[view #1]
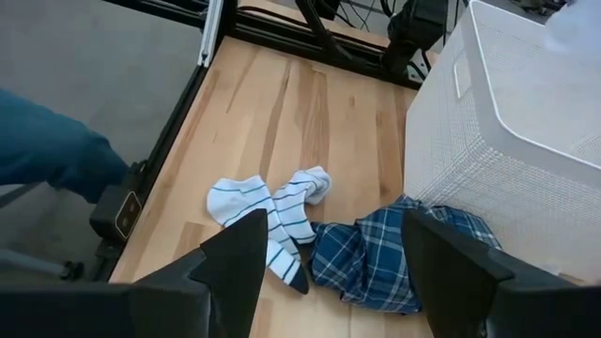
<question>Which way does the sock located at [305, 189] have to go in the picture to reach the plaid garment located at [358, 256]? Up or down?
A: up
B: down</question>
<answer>B</answer>
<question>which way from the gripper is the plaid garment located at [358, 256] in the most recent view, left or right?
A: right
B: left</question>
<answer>A</answer>
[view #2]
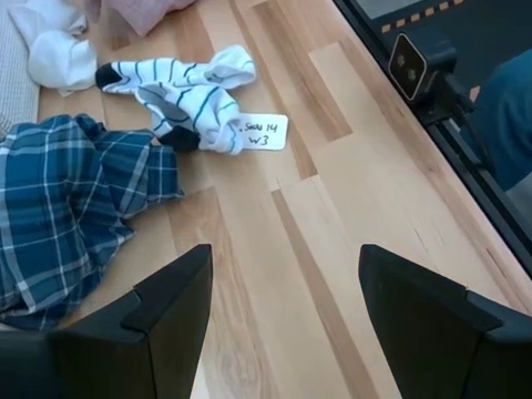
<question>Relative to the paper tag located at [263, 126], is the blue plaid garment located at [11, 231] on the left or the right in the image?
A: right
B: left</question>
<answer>B</answer>
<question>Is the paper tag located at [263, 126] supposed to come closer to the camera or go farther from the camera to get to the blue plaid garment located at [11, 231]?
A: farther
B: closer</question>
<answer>B</answer>
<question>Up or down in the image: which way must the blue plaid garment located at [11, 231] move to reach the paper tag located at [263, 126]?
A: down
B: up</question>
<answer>B</answer>
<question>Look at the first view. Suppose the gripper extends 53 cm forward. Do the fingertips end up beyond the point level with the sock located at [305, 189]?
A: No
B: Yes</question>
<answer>B</answer>
